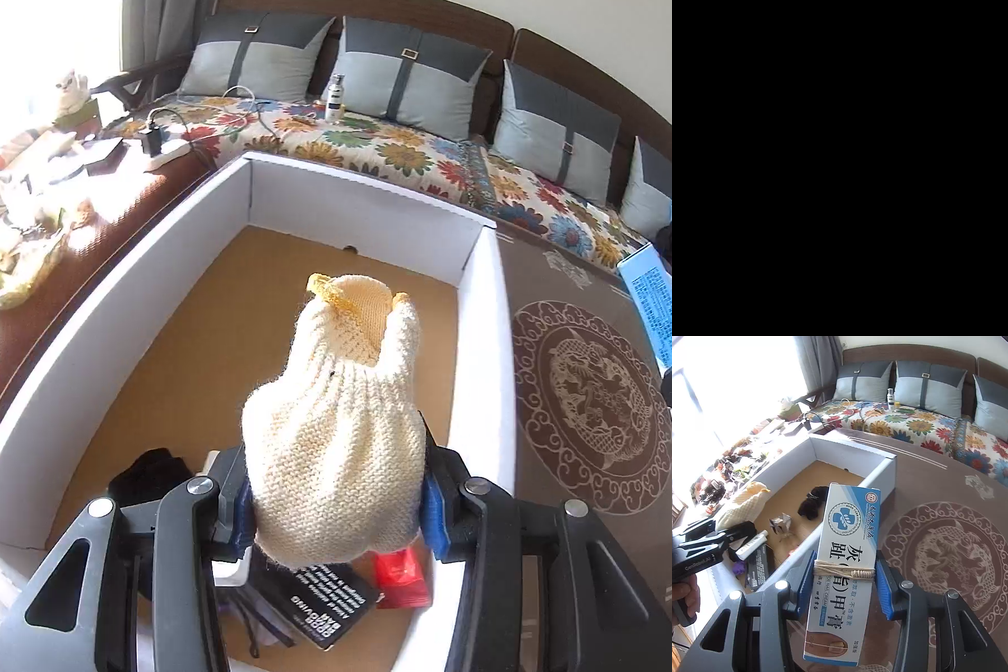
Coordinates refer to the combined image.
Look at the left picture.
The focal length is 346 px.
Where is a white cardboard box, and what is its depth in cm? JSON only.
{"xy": [366, 208], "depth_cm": 38.1}
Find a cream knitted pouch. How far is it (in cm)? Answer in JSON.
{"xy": [338, 431], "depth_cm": 8.9}
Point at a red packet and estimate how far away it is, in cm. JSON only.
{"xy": [400, 577], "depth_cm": 19.1}
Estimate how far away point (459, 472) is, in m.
0.09
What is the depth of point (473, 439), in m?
0.23
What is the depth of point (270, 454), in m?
0.08
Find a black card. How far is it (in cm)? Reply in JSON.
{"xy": [330, 602], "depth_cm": 17.0}
